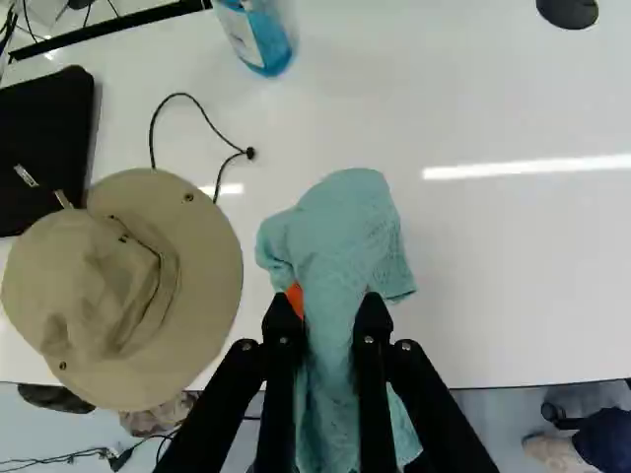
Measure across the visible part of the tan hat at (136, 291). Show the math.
Physical size ≈ 25.3 cm
Edges: (67, 207), (201, 371)
Apparent size = √((201 − 67)² + (371 − 207)²) = 212 px
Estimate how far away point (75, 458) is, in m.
1.081
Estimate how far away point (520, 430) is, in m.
0.880
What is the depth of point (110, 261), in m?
0.251
